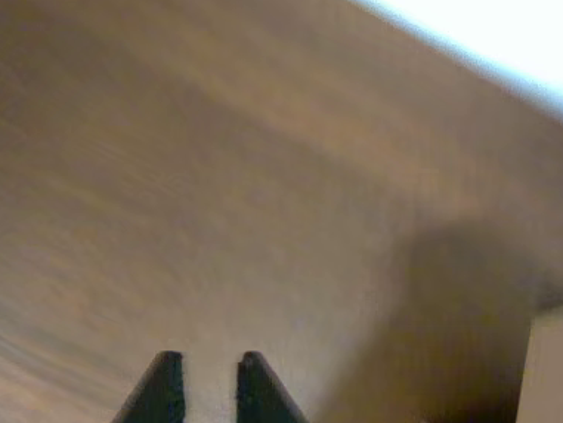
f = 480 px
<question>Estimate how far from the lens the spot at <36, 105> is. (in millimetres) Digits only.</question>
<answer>360</answer>
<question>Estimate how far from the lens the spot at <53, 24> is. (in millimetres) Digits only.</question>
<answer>366</answer>
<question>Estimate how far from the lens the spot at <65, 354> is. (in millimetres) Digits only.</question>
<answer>359</answer>
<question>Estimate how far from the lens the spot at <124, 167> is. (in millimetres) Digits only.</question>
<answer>377</answer>
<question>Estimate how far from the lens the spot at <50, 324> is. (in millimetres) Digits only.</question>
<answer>357</answer>
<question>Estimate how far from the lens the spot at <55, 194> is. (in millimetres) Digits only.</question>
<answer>361</answer>
